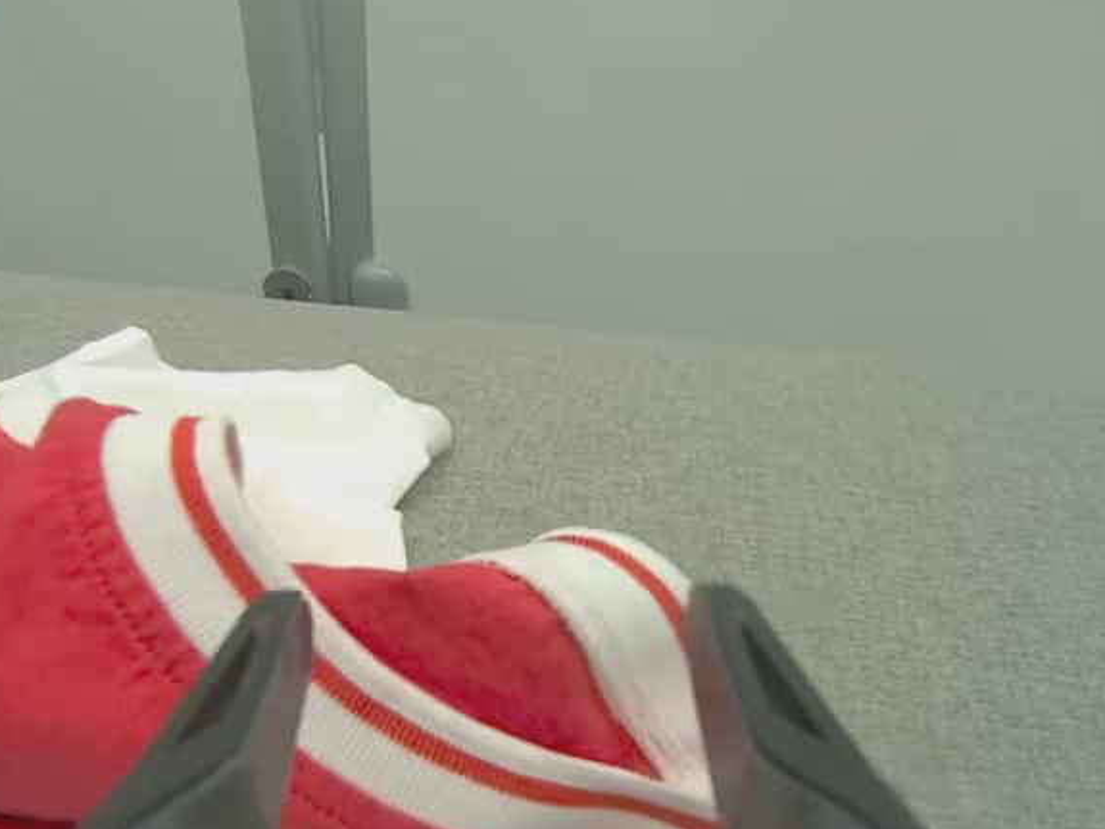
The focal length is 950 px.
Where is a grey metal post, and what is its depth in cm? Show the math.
Position in the image: (312, 74)
Edge pixels: (248, 87), (369, 75)
Span in pixels = √((369 − 248)² + (87 − 75)²) = 122 px
Actual span ≈ 7.4 cm
Distance = focal length × actual span ÷ span in pixels = 950 × 7.4 ÷ 122 = 57.6 cm
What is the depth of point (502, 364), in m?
0.31
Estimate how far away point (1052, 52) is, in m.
0.48
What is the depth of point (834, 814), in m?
0.08
